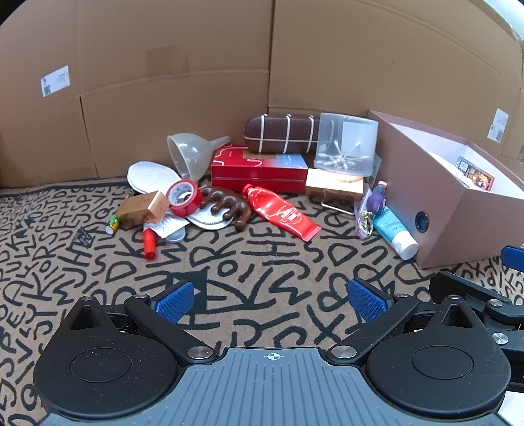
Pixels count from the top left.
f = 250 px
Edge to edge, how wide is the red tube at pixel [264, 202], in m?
0.037
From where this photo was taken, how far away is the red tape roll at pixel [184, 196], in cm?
31.1
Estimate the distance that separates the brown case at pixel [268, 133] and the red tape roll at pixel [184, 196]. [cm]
15.9
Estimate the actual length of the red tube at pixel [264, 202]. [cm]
11.5
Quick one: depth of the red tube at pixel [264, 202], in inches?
12.8
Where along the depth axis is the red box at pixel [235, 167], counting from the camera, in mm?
339
